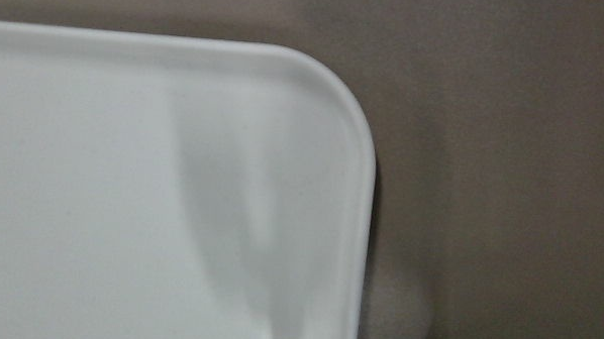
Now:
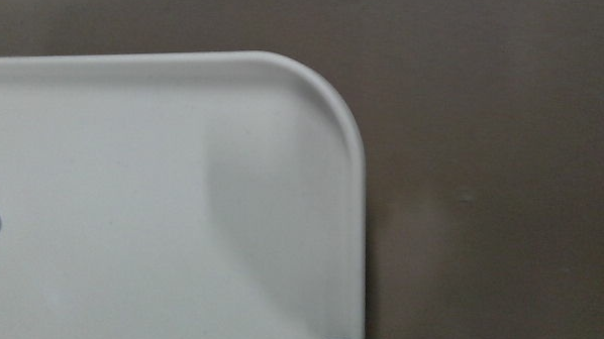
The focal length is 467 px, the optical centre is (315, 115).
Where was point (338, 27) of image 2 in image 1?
out of view
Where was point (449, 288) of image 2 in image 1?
out of view
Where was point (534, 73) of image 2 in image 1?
out of view
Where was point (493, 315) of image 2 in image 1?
out of view
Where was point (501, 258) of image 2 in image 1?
out of view
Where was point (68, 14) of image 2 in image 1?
out of view
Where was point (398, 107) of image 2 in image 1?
out of view
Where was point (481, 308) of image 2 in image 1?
out of view
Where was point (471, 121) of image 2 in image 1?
out of view
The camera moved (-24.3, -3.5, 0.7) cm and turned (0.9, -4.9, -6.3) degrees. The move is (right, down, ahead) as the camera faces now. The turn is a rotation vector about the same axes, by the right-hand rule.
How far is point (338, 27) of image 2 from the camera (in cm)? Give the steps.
Same point in image 1: out of view, so can't triangulate
Estimated depth: about 23.0 cm
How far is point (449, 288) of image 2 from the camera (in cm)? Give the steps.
Same point in image 1: out of view, so can't triangulate
Estimated depth: about 21.8 cm
